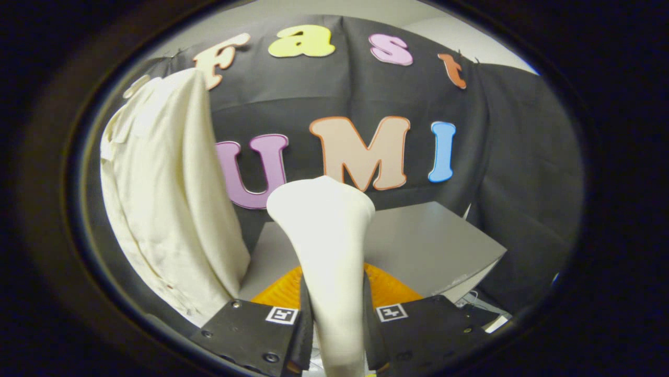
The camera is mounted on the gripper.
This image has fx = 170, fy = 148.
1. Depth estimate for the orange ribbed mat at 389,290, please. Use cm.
Around 9.0cm.
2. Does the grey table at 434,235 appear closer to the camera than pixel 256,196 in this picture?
Yes
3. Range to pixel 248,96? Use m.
Roughly 0.434m from the viewpoint.
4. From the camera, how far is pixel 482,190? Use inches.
About 28.1in from the camera.
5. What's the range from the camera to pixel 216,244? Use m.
0.188m.
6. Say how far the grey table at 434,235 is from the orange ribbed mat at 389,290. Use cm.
roughly 35.3cm
